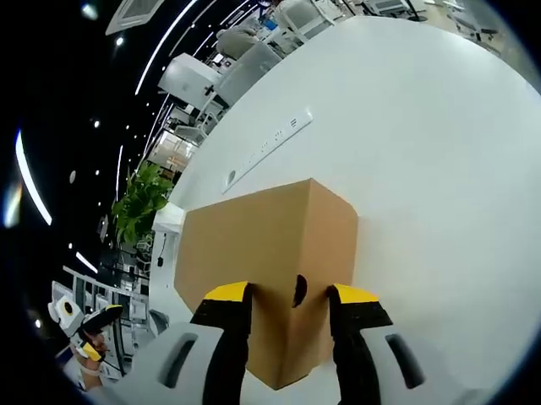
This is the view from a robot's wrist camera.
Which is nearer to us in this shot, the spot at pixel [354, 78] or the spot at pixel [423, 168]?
spot at pixel [423, 168]
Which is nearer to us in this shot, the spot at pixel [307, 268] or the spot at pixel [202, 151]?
spot at pixel [307, 268]
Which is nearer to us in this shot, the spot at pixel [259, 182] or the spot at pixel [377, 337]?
spot at pixel [377, 337]
